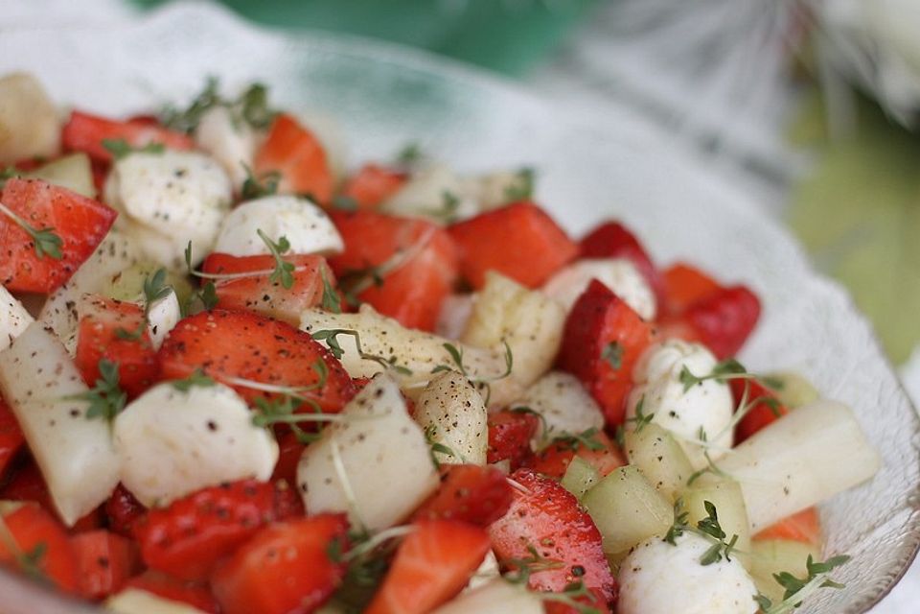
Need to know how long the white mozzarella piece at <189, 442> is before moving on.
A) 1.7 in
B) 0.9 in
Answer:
B
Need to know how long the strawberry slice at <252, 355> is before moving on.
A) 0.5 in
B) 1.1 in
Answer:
B
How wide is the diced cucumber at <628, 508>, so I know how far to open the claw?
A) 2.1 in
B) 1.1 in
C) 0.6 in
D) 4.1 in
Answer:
C
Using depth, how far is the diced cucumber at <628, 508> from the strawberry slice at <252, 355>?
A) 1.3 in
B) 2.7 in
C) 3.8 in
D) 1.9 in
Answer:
B
